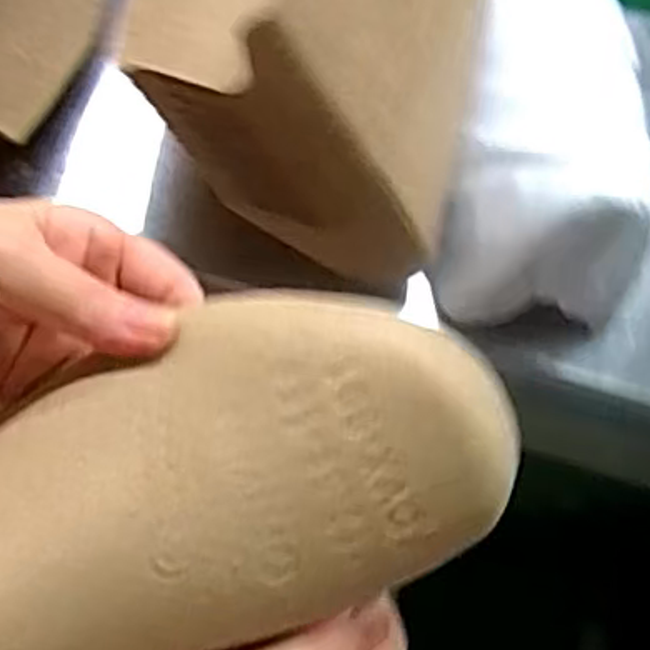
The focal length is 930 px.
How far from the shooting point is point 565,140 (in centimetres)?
43.9

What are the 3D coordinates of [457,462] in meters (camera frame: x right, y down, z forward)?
(0.037, 0.040, 0.269)

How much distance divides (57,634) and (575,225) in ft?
0.897

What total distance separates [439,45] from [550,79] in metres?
0.075

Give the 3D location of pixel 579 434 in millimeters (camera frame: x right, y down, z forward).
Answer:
(248, 109, 949)

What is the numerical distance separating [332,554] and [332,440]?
0.034 meters

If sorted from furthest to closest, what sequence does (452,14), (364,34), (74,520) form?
(452,14)
(364,34)
(74,520)

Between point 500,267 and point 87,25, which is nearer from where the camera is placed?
point 500,267

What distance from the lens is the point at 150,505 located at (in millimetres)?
263

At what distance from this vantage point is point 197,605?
0.874 feet

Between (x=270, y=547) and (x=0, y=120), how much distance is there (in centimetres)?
28.0

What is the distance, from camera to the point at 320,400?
10.71 inches

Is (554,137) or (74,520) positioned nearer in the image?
(74,520)

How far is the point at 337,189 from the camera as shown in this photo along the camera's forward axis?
0.407m

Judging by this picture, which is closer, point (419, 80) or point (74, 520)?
point (74, 520)

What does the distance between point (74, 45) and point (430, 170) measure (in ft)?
0.690

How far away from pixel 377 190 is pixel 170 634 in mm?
212

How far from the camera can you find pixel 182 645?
0.887 ft

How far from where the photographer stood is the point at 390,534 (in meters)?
0.273

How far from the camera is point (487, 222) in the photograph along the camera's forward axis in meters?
0.444

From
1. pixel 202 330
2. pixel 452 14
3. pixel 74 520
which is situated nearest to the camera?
pixel 74 520

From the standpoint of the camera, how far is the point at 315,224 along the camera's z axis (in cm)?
42.3

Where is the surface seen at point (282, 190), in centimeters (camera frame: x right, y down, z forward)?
(-2.0, -5.9, 41.7)
